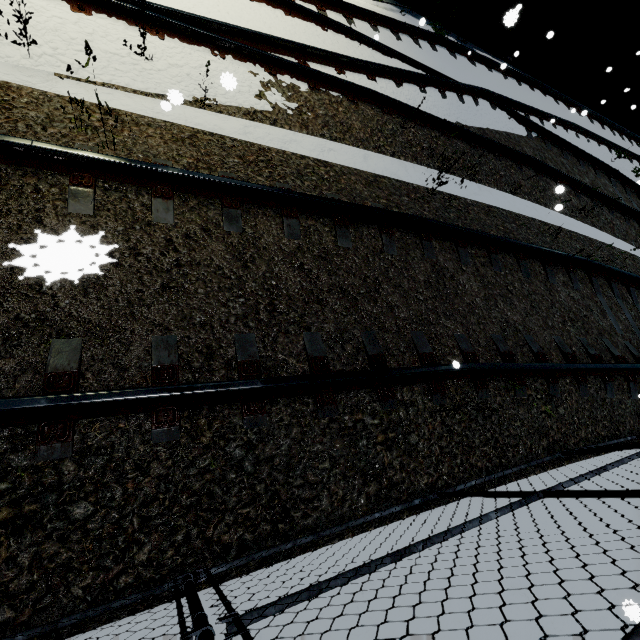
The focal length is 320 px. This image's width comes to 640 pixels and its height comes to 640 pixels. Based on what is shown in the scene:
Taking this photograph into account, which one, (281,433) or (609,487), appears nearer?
(281,433)

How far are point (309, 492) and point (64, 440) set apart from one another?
5.49ft

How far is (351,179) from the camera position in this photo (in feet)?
15.0

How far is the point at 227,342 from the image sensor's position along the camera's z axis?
8.81 feet

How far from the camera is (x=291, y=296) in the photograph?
10.4ft

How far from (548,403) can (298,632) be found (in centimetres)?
373

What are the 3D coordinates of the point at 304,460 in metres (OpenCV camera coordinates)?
(-0.12, 1.11, 2.54)

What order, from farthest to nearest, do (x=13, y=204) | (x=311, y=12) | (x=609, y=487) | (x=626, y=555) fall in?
(x=311, y=12) > (x=609, y=487) > (x=626, y=555) > (x=13, y=204)

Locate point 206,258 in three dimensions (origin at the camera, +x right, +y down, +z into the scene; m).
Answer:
(-1.05, -0.57, 2.97)

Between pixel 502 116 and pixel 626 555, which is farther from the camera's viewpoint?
pixel 502 116

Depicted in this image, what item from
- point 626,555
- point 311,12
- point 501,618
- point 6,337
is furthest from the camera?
point 311,12

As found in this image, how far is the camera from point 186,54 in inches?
164

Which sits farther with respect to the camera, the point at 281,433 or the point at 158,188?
the point at 158,188

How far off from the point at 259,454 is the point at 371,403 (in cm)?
111

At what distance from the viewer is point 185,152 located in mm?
3480

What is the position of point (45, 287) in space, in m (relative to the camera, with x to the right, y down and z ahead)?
(-1.99, -0.24, 2.32)

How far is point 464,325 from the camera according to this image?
405 centimetres

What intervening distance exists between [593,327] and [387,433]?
15.8 feet

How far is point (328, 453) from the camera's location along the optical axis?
2.63m

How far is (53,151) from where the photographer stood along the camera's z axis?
2592 millimetres

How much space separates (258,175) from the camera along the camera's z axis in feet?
12.3

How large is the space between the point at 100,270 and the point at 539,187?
8.83 metres

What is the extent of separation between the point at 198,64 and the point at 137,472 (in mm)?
4824
